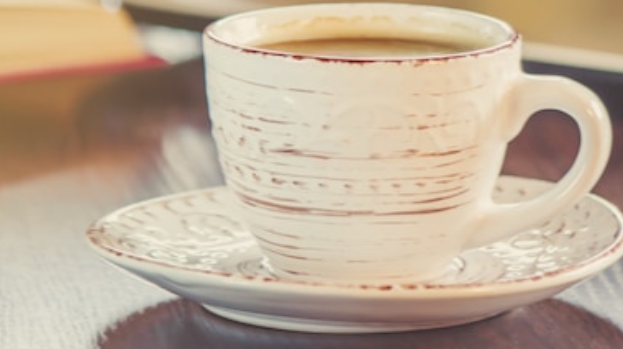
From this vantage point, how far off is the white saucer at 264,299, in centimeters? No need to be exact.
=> 59 cm
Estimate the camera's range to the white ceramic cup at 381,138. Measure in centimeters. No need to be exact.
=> 61 cm
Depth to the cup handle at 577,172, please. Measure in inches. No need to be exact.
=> 25 in
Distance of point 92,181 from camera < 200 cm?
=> yes
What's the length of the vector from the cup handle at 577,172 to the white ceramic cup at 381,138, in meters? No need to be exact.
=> 0.06 m
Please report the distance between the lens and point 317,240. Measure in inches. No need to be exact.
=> 24 in
